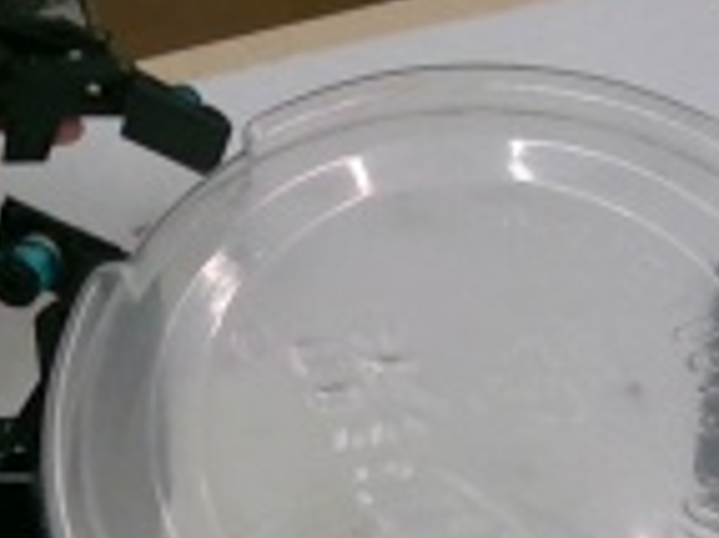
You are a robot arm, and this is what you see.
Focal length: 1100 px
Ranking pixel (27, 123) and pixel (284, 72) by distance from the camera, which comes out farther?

Pixel (284, 72).

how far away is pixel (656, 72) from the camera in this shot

Approximately 54.4 centimeters.

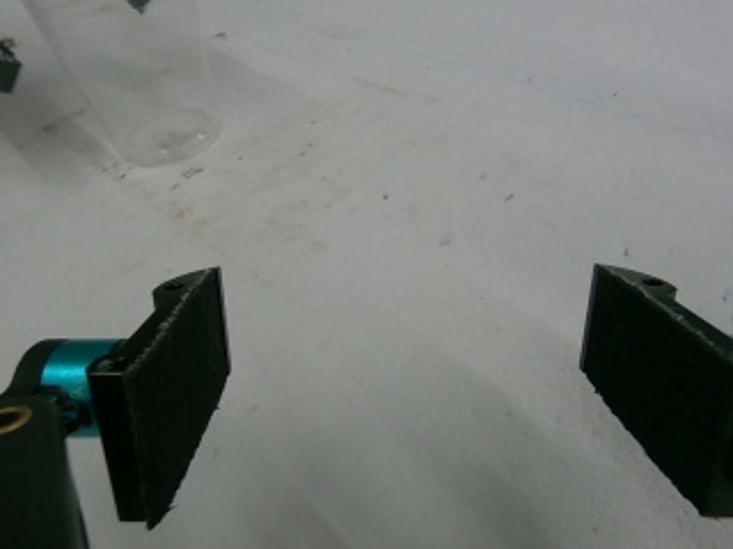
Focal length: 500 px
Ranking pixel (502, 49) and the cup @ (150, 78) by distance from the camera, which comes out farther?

Pixel (502, 49).

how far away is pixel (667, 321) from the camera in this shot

Approximately 7.6 centimeters.

